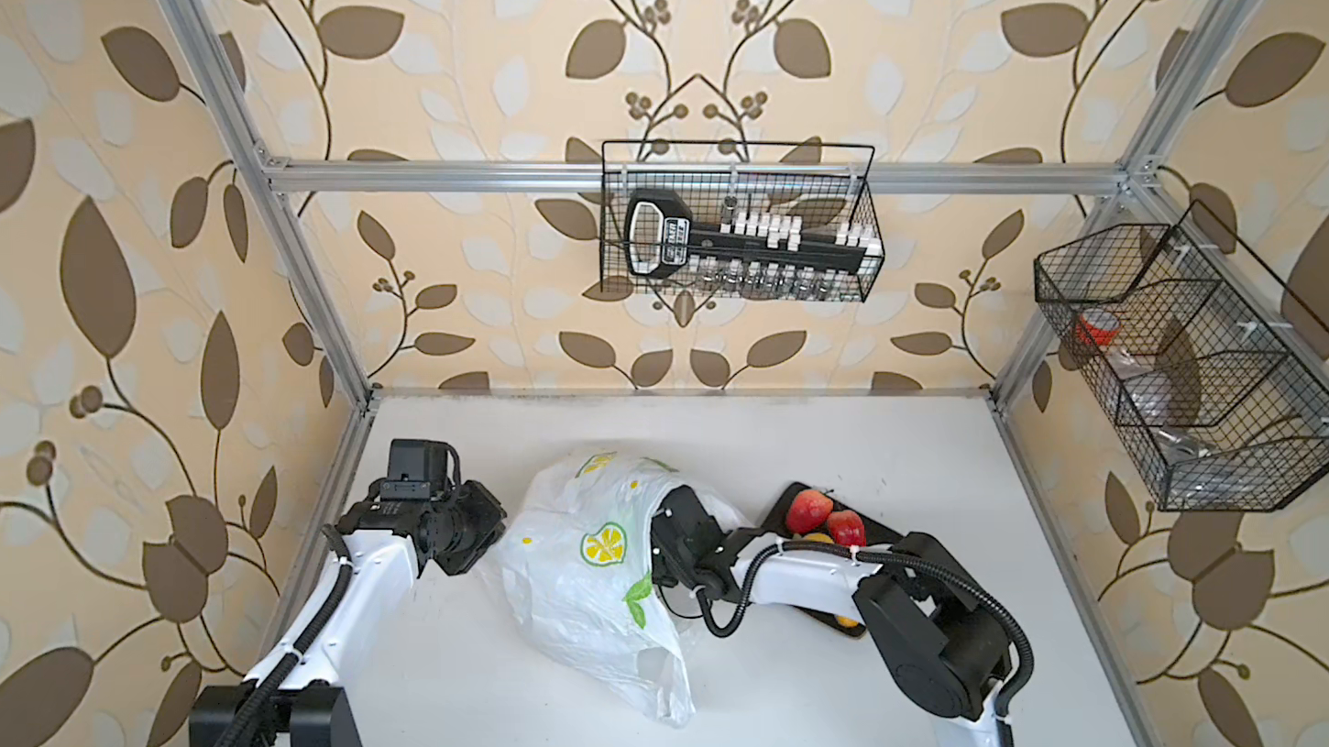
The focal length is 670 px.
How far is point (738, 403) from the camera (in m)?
1.231
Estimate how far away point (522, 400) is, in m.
1.231
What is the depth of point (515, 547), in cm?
79.0
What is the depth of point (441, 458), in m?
0.711
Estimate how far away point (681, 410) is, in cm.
123.9
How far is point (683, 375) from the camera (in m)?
1.246
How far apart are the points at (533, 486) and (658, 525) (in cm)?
22.6
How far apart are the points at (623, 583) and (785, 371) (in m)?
0.643
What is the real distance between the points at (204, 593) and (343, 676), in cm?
52.2
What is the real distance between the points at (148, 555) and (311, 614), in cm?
38.1
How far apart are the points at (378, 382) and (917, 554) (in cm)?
104.1
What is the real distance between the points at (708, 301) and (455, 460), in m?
0.564
